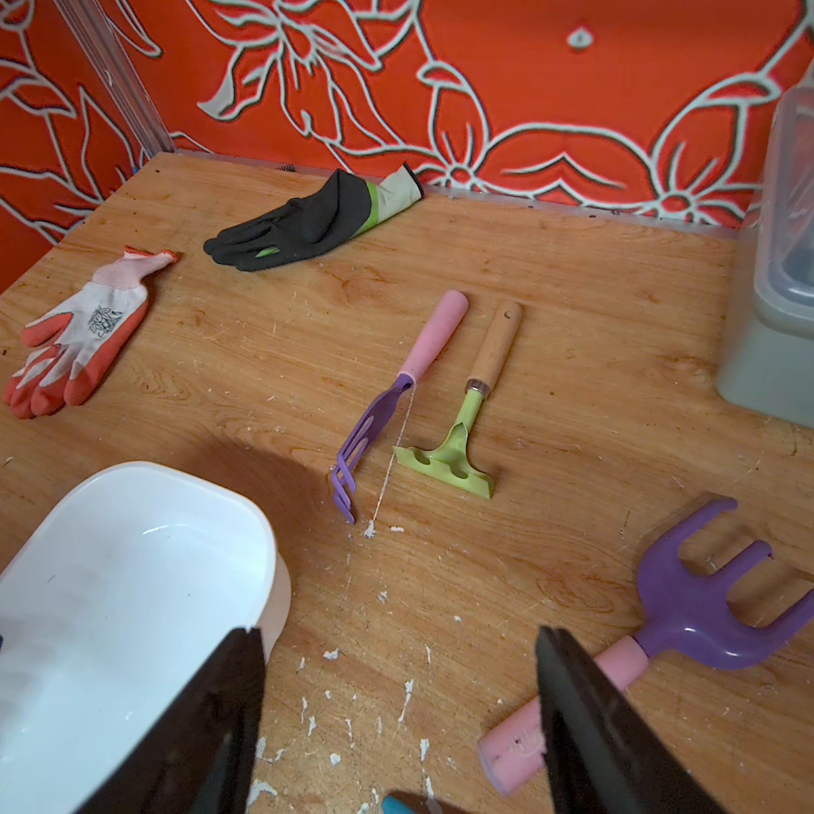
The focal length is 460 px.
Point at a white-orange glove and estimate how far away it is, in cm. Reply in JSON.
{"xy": [81, 338], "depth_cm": 46.9}
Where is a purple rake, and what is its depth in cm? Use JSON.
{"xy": [707, 607], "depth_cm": 25.7}
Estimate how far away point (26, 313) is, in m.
0.527
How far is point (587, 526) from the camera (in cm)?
31.0
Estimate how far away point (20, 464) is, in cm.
41.1
